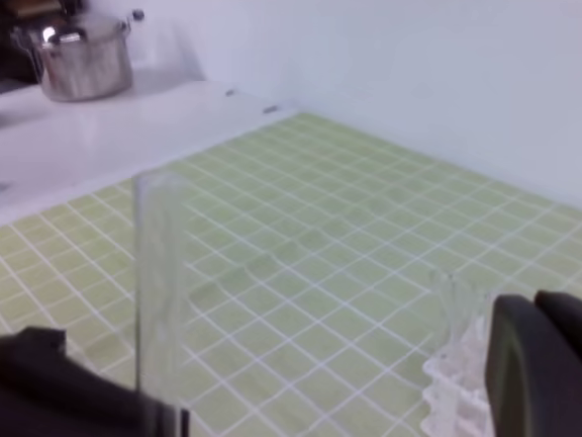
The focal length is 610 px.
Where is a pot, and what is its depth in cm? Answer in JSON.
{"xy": [79, 53], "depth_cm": 125.9}
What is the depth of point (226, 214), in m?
0.822
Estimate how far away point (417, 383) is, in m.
0.543
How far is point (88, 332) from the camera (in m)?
0.621
